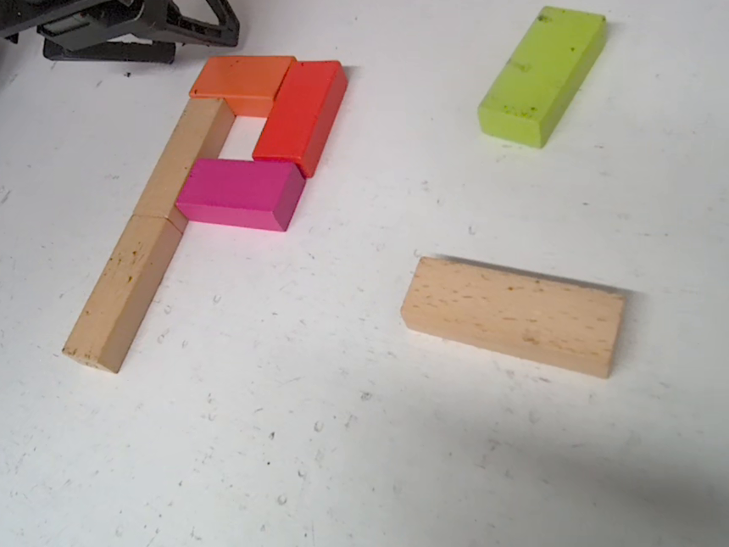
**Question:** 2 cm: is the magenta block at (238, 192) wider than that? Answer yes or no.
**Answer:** Yes.

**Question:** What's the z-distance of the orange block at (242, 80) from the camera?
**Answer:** Around 31.5 cm.

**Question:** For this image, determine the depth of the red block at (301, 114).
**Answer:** Around 28.6 cm.

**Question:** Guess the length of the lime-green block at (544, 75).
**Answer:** Around 6.4 cm.

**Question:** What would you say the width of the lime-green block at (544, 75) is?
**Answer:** Around 3.2 cm.

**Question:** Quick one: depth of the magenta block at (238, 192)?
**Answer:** Around 27.7 cm.

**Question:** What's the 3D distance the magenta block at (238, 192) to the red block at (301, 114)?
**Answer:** Around 5.0 cm.

